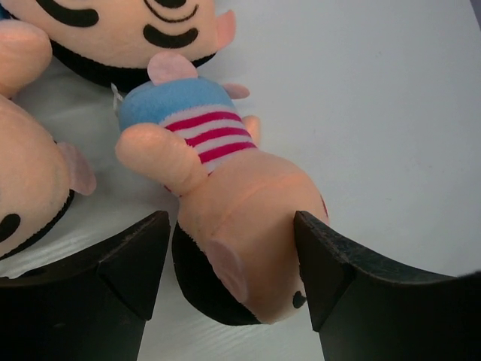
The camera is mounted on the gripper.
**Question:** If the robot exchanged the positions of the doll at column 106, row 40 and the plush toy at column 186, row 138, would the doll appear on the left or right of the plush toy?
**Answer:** right

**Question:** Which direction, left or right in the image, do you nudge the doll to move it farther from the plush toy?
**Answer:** left

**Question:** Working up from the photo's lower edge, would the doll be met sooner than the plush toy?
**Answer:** no

